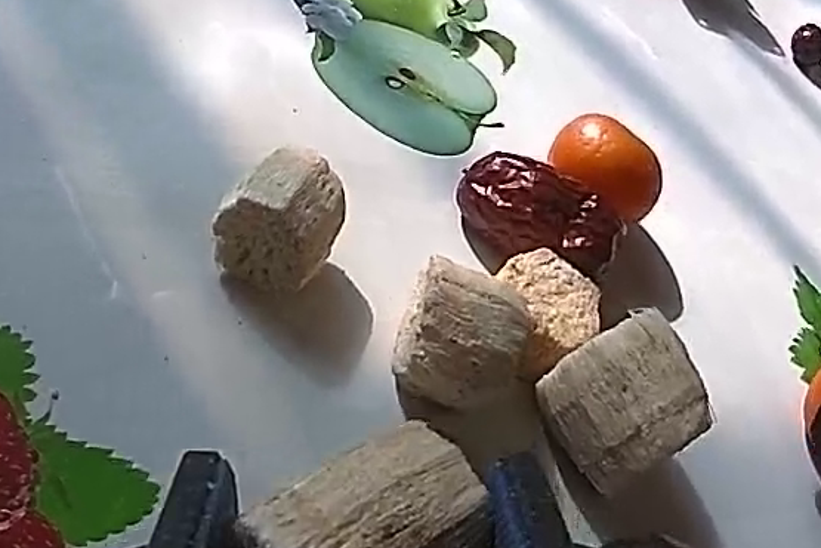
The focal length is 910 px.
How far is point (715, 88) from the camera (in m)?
0.34
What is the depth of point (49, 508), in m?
0.15
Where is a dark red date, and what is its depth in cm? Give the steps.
Location: (517, 206)
Opposite edges: (463, 175), (605, 263)
Apparent size = √((605 − 463)² + (263 − 175)²) = 167 px
Physical size ≈ 4.1 cm
Distance = focal length × physical size ÷ apparent size = 910 × 4.1 ÷ 167 = 22.3 cm
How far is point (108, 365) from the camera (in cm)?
17.1
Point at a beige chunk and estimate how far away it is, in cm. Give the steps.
Location: (624, 400)
Opposite edges: (557, 444), (691, 360)
Apparent size = √((691 − 557)² + (444 − 360)²) = 158 px
Physical size ≈ 3.4 cm
Distance = focal length × physical size ÷ apparent size = 910 × 3.4 ÷ 158 = 19.6 cm
